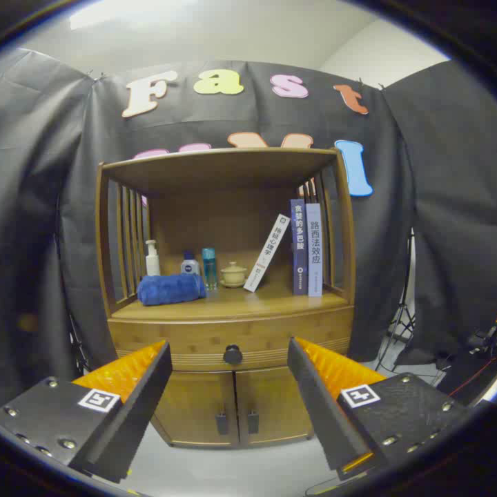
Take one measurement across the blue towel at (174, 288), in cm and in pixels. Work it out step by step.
True size ≈ 17.0 cm
Edges: (137, 291), (204, 287)
Apparent size = √((204 - 137)² + (291 - 287)²) = 67 px
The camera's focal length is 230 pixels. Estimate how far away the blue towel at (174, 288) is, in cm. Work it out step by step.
Depth = focal length × true size / apparent size = 230 × 17.0 / 67 = 58.4 cm
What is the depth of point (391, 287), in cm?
93.5
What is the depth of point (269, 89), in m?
0.796
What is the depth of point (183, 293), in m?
0.549
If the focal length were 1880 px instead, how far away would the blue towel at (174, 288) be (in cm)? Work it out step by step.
Depth = focal length × true size / apparent size = 1880 × 17.0 / 67 = 477.0 cm
